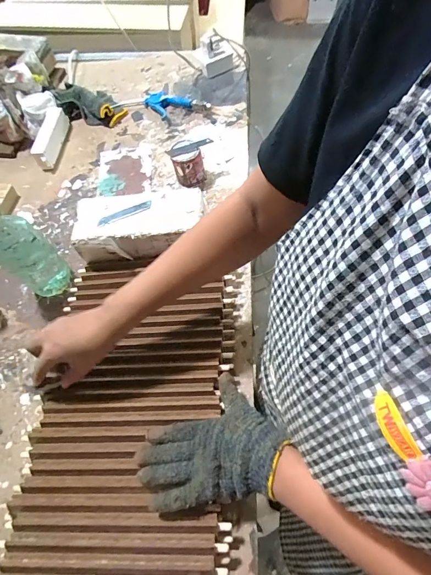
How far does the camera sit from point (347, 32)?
0.706ft

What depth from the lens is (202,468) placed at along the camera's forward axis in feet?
1.308

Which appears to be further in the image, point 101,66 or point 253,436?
point 101,66

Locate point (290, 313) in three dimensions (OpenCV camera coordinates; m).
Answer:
(0.065, 0.022, 0.293)

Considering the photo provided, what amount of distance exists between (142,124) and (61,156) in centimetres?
22.7

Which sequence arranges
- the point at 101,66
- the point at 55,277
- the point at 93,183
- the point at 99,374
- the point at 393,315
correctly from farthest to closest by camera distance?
the point at 101,66, the point at 93,183, the point at 55,277, the point at 99,374, the point at 393,315

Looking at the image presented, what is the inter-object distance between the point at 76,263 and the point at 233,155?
0.425 metres

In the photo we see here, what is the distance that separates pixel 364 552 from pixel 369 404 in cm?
19.6

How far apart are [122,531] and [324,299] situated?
0.383 metres

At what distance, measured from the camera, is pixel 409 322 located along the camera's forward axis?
181 mm

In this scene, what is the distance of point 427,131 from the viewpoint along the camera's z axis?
0.174 m

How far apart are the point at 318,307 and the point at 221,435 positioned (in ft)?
0.810

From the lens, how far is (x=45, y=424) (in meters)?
0.479

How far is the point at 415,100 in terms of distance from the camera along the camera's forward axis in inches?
7.02

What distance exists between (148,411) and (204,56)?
3.284 ft

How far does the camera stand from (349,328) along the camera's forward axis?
233mm

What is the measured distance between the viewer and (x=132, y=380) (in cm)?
49.4

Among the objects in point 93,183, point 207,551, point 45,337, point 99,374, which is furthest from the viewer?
point 93,183

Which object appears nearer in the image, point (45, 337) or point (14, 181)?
point (45, 337)

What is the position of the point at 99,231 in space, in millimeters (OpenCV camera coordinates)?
(-196, -95, 570)

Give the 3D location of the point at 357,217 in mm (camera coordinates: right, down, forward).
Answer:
(90, -45, 215)

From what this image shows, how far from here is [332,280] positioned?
227 mm

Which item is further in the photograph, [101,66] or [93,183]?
[101,66]
